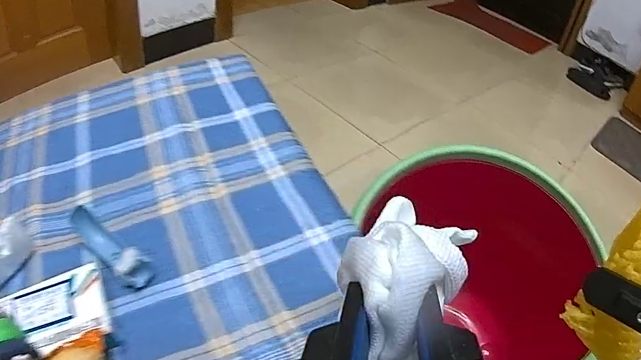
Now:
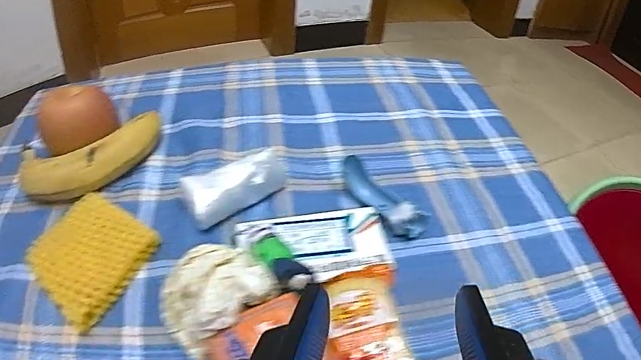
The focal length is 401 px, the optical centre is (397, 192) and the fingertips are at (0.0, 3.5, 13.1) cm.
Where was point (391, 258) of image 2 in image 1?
[107, 319]
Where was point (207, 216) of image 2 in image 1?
out of view
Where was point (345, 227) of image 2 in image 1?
[68, 290]
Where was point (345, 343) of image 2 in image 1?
out of view
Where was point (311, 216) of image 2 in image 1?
[44, 282]
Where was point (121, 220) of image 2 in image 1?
out of view
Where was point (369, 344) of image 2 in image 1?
out of view
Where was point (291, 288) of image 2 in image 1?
out of view
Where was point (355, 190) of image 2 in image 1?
[91, 241]
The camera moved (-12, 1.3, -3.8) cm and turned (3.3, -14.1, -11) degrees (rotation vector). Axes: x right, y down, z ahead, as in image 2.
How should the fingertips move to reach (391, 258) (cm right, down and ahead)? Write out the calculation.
Match in image 1: (107, 319)
Lens distortion: too large to triangulate
Estimated depth ≈ 23.6 cm
Right of the camera = (x − centre x) × depth / focal length = (391 − 397) × 23.6 / 401 = -0.4 cm
Down from the camera = (y − centre y) × depth / focal length = (258 − 192) × 23.6 / 401 = 3.9 cm
From the fingertips = (right, down, depth) − fingertips = (-0.4, 3.9, 23.6) − (0.0, 3.5, 13.1) = (-0.4, 0.4, 10.5) cm
If I closed now, would that point be between the fingertips? no
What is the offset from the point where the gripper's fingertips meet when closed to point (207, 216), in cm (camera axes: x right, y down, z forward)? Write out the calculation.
Match in image 1: out of view, so can't triangulate
Estimated depth ≈ 23.7 cm
Right of the camera ≈ -12.2 cm
Down from the camera ≈ 1.5 cm
From the fingertips = (right, down, depth) − fingertips = (-12.2, 1.5, 23.7) − (0.0, 3.5, 13.1) = (-12.2, -2.0, 10.6) cm
If I closed now, would that point be between the fingertips? no
